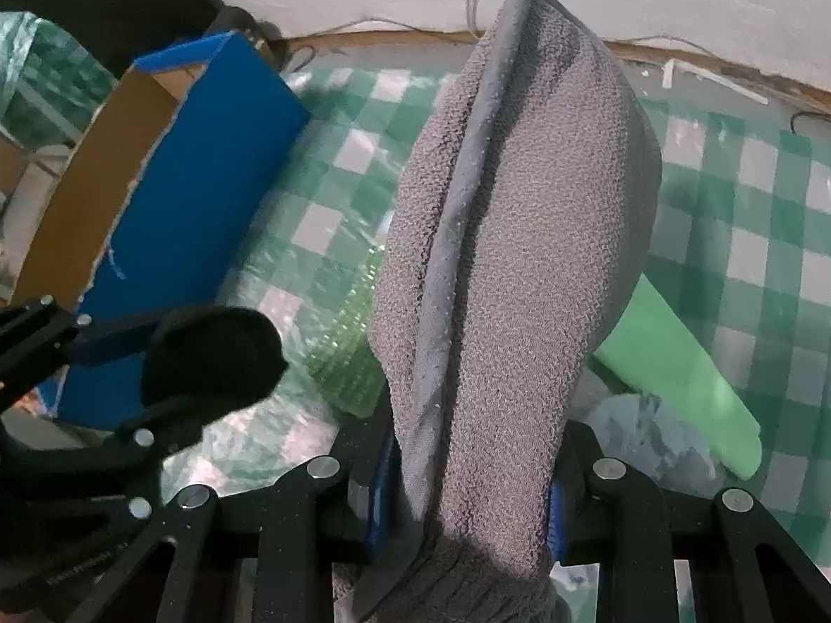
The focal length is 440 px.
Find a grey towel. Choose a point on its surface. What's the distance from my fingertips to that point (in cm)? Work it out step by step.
Where the fingertips would meet: pixel (469, 398), depth ≈ 12.9 cm
Grey towel: pixel (525, 207), depth ≈ 8.9 cm
Forward = object depth − fingertip depth = 8.9 − 12.9 = -4.0 cm
Right of the fingertips ≈ 1.1 cm
Down from the fingertips ≈ -5.1 cm
Straight-line distance = √(forward² + right² + down²) = √((-4.0)² + 1.1² + (-5.1)²) = 6.6 cm
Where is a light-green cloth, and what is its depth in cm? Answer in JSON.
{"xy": [650, 351], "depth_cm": 24.6}
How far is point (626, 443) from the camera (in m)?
0.194
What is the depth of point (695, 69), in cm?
72.7
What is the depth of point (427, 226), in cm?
9.0
